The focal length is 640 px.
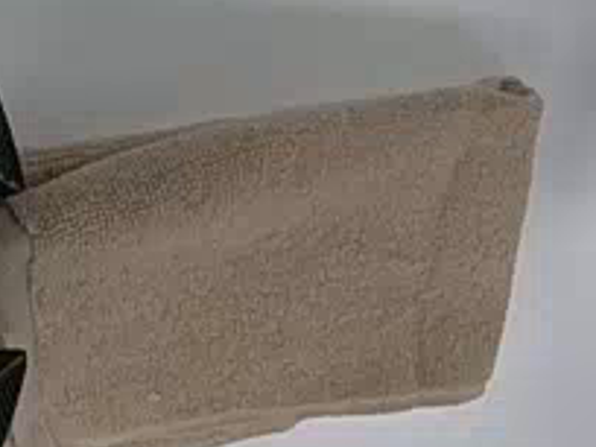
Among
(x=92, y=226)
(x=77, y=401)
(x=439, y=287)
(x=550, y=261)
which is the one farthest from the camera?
(x=550, y=261)

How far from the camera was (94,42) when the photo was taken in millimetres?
226

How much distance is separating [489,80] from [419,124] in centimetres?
5.9

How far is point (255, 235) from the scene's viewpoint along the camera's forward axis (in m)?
0.266

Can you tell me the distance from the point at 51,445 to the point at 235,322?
0.322 feet

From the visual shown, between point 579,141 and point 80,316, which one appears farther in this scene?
point 579,141

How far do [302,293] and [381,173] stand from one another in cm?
6.5

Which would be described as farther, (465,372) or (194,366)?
(465,372)

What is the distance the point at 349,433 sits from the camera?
36.9 cm

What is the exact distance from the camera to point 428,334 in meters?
0.327

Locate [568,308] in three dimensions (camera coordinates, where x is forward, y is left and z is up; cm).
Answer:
(41.0, -16.9, -5.4)

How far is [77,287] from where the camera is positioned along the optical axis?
0.784 ft

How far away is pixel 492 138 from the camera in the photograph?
0.954ft

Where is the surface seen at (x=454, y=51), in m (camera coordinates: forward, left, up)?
(0.296, -0.069, 0.076)

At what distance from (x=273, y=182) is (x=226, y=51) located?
0.054 meters

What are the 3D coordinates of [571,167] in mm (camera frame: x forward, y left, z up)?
(359, -147, 29)

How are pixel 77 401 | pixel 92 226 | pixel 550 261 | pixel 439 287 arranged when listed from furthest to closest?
pixel 550 261 → pixel 439 287 → pixel 77 401 → pixel 92 226

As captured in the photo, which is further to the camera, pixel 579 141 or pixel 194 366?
pixel 579 141

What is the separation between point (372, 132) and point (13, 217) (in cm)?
14.1

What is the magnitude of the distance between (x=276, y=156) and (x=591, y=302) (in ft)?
0.889

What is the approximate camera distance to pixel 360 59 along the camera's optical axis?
276 millimetres

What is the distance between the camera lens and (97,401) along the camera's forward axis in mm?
269

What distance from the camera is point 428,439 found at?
0.403 m
